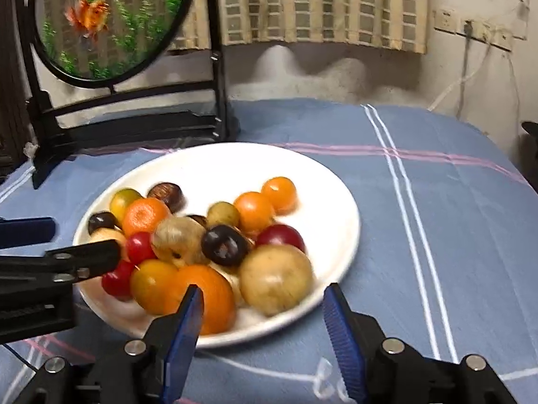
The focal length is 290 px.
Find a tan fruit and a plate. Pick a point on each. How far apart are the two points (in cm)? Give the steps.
Tan fruit: pixel (277, 280), depth ≈ 15.9 cm
Plate: pixel (317, 202), depth ≈ 27.4 cm
Offset in the image plane ≈ 6.5 cm
Depth offset = 27.4 − 15.9 = 11.5 cm
Total distance = √(offset in the image plane² + depth offset²) = √(6.5² + 11.5²) = 13.2 cm
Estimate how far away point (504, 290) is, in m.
0.175
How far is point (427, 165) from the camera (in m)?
0.317
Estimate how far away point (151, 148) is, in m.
0.428
